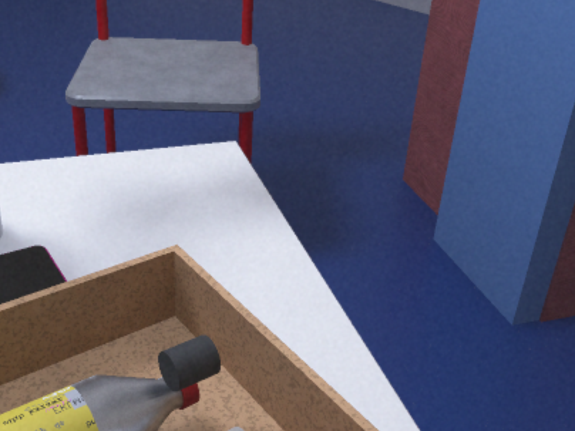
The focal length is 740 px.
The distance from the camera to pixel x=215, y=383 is 60.7 centimetres.
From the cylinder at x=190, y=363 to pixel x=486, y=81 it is 138.8 centimetres.
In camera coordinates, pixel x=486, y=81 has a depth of 173.5 centimetres.
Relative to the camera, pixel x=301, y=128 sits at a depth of 263.7 centimetres.
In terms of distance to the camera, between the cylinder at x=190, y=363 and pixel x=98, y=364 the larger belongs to pixel x=98, y=364.
